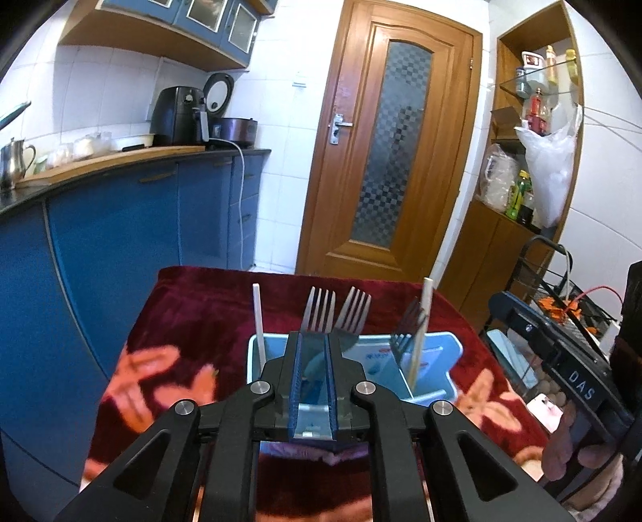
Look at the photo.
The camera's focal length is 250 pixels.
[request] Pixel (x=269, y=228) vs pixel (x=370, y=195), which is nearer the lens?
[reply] Pixel (x=370, y=195)
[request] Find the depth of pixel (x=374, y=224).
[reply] Approximately 1.42 meters
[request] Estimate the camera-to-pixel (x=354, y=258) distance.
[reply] Approximately 1.51 meters
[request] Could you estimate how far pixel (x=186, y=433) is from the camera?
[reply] Approximately 0.05 meters
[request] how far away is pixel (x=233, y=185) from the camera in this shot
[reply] Approximately 1.05 meters
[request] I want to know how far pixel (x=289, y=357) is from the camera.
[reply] Approximately 0.10 meters
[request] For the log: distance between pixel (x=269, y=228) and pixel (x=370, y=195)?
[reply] Approximately 0.66 meters
